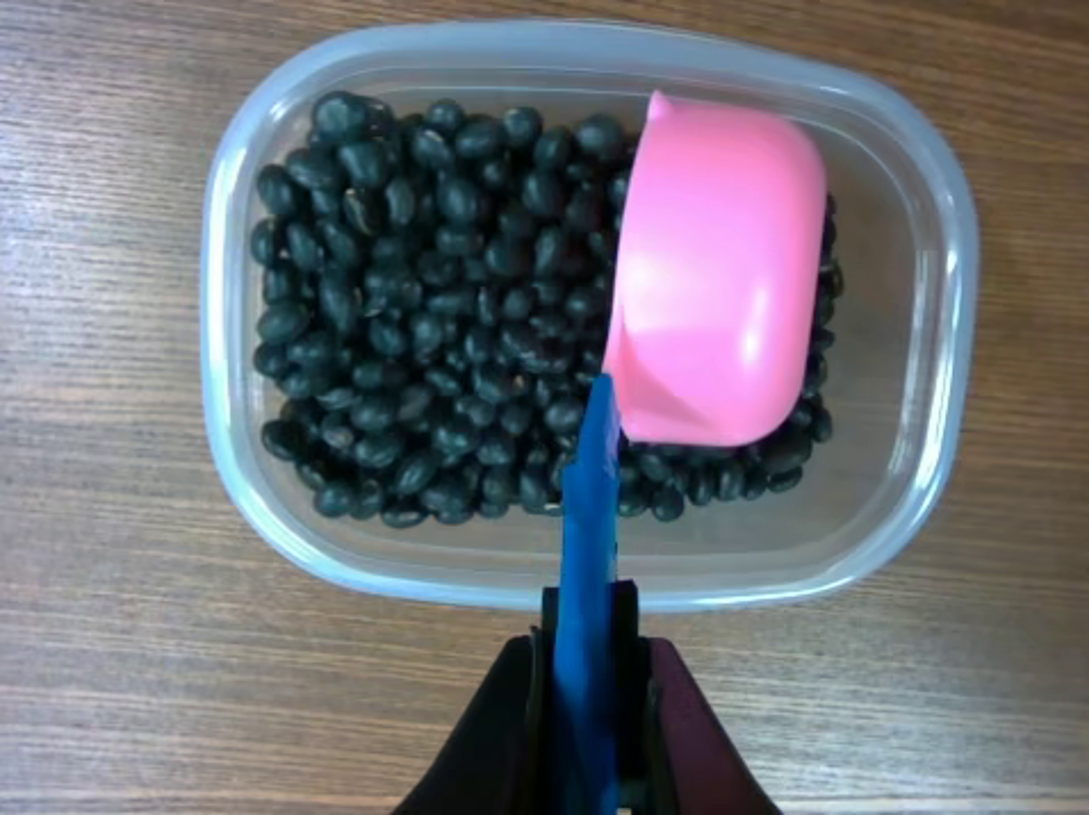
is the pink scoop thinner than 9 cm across Yes
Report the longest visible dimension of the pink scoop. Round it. 7 cm
